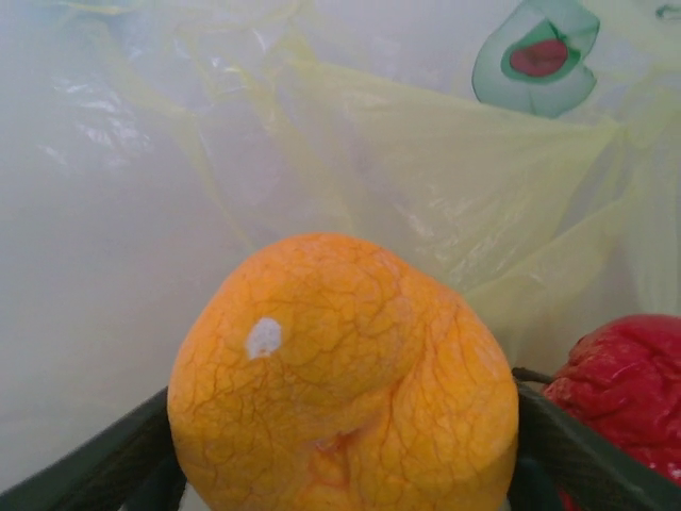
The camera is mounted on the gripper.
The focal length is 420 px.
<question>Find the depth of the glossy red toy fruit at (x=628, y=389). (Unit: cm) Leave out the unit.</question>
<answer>9.8</answer>
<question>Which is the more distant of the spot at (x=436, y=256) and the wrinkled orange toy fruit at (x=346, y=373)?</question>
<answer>spot at (x=436, y=256)</answer>
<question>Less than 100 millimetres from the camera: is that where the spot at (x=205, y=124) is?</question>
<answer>No.</answer>
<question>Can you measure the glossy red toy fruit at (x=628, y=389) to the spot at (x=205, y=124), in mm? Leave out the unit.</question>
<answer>228</answer>
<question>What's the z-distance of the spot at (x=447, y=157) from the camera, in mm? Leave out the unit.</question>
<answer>216</answer>
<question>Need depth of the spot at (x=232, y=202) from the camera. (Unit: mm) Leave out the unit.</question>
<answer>201</answer>
